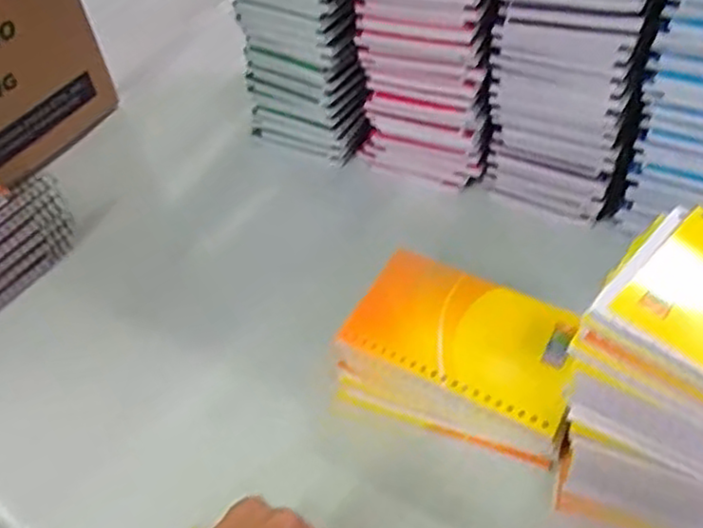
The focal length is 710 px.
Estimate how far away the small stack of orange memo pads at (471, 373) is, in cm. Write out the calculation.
Edges: (337, 331), (566, 410)
Actual size ≈ 14.4 cm
Size in pixels = √((566 - 337)² + (410 - 331)²) = 242 px
Depth = focal length × actual size / size in pixels = 710 × 14.4 / 242 = 42.2 cm
